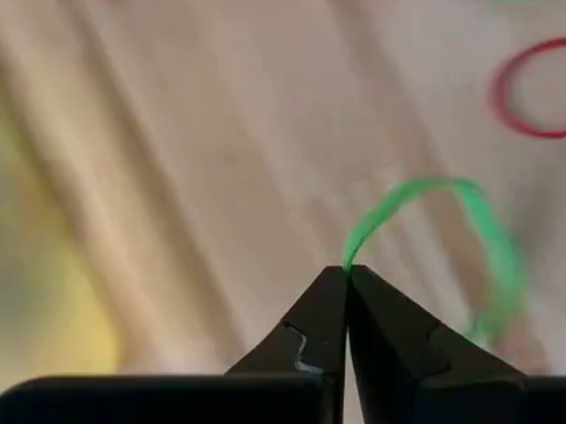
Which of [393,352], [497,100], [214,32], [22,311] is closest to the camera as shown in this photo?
[393,352]

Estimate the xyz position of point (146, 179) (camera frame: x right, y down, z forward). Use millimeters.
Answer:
(-52, -13, 175)

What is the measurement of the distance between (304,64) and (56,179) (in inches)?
4.70

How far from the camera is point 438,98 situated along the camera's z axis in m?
0.127

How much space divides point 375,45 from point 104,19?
0.104 m

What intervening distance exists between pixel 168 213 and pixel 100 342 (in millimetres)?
69

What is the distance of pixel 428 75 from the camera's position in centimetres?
12.7

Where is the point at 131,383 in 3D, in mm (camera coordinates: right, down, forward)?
(-12, 14, 37)

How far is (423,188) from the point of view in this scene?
0.439 ft

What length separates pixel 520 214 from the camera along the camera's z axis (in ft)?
0.406

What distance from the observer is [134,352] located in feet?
0.635

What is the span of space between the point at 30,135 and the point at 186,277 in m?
0.093

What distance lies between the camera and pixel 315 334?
0.070 m

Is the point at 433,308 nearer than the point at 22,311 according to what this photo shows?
Yes

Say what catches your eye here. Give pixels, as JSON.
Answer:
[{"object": "green rubber band", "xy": [454, 237]}]

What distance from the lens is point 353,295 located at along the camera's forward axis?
8.9 centimetres

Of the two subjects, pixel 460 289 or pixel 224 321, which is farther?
pixel 224 321

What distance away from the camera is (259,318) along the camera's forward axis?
16.6cm
